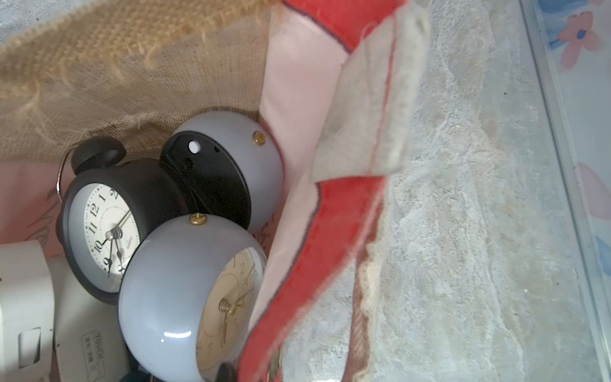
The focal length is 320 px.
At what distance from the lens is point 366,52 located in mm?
81

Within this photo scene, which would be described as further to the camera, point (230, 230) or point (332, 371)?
point (332, 371)

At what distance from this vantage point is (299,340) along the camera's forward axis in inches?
11.91

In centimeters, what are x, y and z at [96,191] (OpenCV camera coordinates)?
(-13.0, 0.0, 18.1)

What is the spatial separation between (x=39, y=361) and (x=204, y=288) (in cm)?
14.2

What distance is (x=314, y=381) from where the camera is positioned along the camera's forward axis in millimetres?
301

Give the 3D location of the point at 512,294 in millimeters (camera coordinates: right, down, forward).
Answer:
(183, 88, 329)

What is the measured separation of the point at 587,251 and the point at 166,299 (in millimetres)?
394

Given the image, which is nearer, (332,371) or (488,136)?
(332,371)

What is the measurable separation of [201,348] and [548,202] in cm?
33.9

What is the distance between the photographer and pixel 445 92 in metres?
0.343

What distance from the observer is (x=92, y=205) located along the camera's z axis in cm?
18.7

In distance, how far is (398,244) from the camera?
1.055 ft

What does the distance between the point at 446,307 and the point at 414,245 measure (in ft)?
0.195

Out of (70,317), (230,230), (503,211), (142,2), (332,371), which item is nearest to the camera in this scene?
(142,2)

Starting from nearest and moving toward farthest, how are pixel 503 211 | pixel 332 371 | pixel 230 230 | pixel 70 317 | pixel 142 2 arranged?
pixel 142 2
pixel 230 230
pixel 70 317
pixel 332 371
pixel 503 211

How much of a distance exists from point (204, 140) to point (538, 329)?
0.334 metres

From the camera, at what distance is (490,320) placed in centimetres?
32.4

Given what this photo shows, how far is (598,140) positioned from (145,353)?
16.75 inches

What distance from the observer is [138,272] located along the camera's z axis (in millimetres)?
155

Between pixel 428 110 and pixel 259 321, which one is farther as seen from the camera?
pixel 428 110

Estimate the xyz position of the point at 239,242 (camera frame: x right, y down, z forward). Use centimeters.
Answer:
(-3.7, 2.7, 17.4)

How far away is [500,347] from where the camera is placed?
323 mm
